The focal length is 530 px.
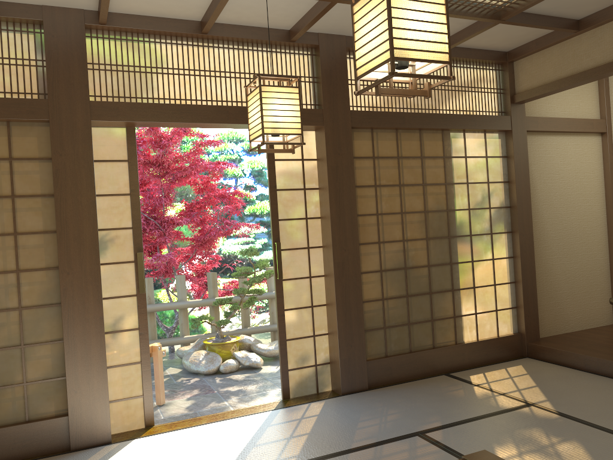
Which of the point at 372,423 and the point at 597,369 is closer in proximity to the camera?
the point at 372,423

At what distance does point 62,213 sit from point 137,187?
23.0 inches

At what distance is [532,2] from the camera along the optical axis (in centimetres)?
383

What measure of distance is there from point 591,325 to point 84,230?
5104 mm

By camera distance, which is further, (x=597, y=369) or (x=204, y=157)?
(x=204, y=157)

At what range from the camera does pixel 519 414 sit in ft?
12.1

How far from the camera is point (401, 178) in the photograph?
15.7 feet

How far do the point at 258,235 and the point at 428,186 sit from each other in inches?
245

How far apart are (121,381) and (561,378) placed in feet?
11.6

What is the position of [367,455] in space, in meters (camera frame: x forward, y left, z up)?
(3.18, -0.36, -1.35)

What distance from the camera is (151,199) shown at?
7.16 m

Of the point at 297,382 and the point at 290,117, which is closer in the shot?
the point at 290,117

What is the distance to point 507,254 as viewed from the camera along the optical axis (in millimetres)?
5258

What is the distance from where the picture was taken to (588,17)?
4385 mm

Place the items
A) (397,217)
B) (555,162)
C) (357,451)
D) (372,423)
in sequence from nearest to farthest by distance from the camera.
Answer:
(357,451) → (372,423) → (397,217) → (555,162)

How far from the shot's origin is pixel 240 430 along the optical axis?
147 inches

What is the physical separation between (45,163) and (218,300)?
2985 mm

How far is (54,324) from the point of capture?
362 centimetres

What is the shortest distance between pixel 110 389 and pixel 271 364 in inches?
93.7

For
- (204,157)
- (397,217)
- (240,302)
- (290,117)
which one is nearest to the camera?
(290,117)

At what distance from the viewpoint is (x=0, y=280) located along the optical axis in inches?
138

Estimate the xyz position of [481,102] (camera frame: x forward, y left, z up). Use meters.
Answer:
(5.18, -1.71, 1.25)

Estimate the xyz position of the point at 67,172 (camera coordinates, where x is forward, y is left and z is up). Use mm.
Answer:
(3591, 1618, 387)
